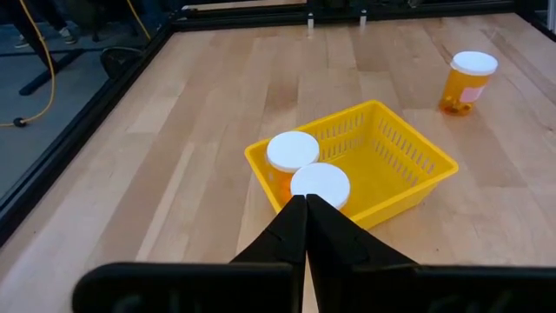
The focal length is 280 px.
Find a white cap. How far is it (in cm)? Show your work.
Pixel: (319, 179)
Edge pixels: (294, 174), (349, 191)
Size in pixels = √((349 − 294)² + (191 − 174)²) = 58 px
Physical size ≈ 4.2 cm
Depth = focal length × physical size / size in pixels = 280 × 4.2 / 58 = 20.3 cm
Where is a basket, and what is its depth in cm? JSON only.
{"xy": [394, 165], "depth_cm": 28.9}
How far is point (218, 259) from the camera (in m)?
0.245
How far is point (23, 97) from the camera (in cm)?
235.2
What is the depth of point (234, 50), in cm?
53.6
